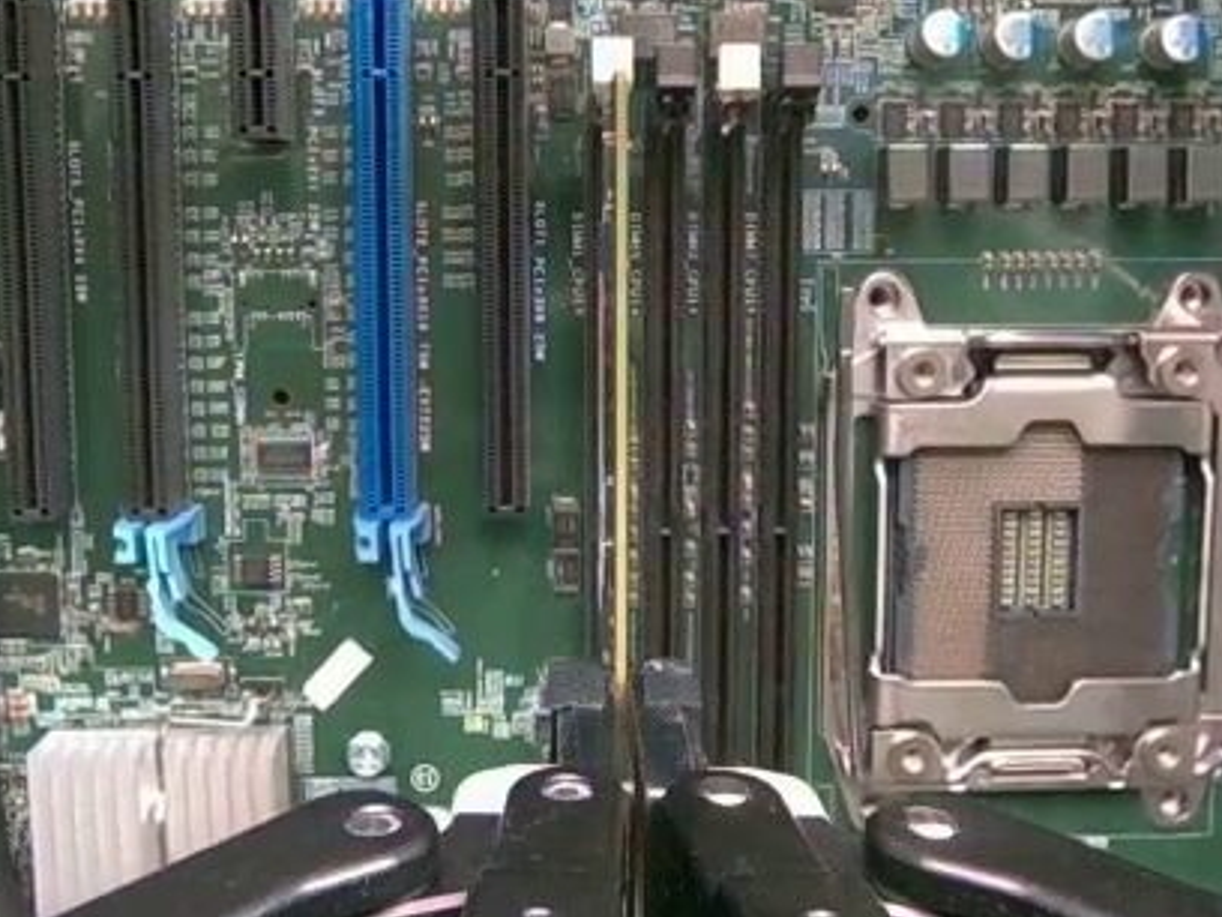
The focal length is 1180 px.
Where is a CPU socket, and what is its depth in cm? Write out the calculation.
Location: (1037, 543)
Edges: (1036, 788), (1040, 329)
Apparent size = √((1040 − 1036)² + (788 − 329)²) = 459 px
Actual size ≈ 8.3 cm
Depth = focal length × actual size ÷ apparent size = 1180 × 8.3 ÷ 459 = 21.3 cm
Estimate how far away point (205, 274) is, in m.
0.208
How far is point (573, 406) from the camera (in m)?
0.211
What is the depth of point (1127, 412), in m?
0.206
